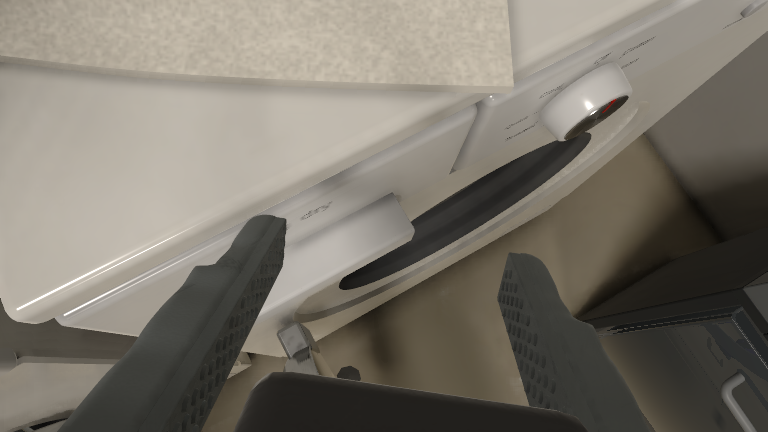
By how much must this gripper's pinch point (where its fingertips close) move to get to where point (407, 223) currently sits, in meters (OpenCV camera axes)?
(0.010, -0.009, 0.133)

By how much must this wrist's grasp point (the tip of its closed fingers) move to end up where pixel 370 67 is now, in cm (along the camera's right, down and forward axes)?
(-0.9, -7.6, 5.9)

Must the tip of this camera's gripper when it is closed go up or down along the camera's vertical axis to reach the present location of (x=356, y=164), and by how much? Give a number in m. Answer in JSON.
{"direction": "up", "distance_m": 0.037}

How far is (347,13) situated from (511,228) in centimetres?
84.4

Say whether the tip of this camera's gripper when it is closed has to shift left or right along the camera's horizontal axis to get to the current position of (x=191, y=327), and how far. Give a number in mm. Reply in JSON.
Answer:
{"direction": "left", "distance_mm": 41}

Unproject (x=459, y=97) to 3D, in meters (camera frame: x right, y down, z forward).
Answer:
(0.033, -0.052, 0.235)

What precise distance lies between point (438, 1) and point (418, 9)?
10 millimetres

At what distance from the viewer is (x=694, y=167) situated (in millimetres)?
1090

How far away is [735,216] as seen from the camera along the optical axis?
1.055 m

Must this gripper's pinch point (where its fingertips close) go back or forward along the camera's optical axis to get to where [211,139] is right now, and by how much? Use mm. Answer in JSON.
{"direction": "forward", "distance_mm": 53}

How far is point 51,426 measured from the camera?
0.477 m

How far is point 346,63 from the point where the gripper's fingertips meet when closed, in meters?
0.099

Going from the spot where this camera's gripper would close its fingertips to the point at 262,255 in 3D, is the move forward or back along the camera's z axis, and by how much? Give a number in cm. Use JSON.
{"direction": "back", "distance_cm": 2.9}

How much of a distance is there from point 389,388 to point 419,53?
20.0cm

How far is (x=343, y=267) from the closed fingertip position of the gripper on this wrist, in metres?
0.128

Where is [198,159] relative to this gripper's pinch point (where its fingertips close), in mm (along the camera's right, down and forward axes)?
(-79, -36, 50)

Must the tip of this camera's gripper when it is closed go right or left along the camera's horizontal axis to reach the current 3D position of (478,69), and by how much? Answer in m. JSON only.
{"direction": "right", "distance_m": 0.037}

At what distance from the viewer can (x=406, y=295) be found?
1057mm

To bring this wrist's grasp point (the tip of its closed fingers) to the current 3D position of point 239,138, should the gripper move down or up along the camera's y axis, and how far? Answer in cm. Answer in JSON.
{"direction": "up", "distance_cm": 4.5}

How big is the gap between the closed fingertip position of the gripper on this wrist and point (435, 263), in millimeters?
701
